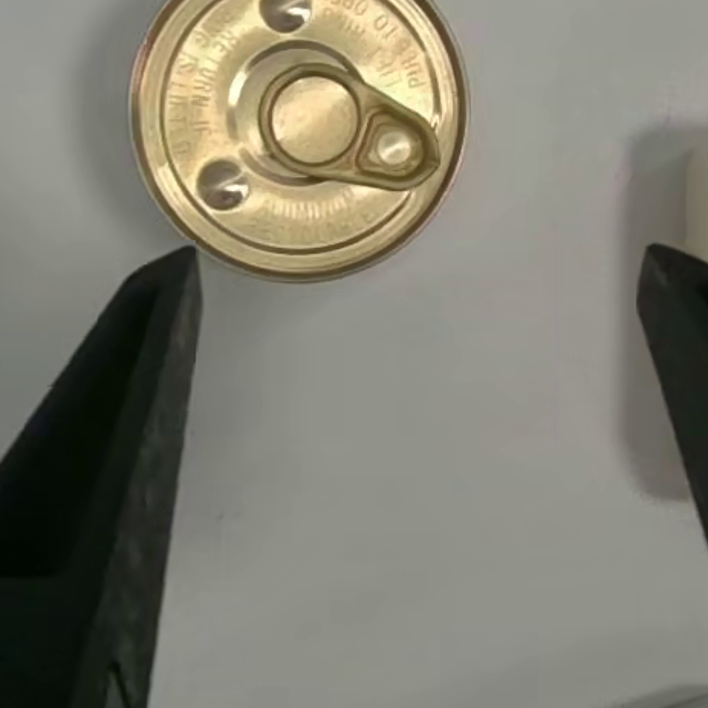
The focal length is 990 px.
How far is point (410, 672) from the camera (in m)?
0.237
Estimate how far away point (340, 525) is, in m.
0.235
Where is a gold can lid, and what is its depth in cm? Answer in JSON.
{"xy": [298, 77], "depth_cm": 19.3}
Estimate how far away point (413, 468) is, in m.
0.234
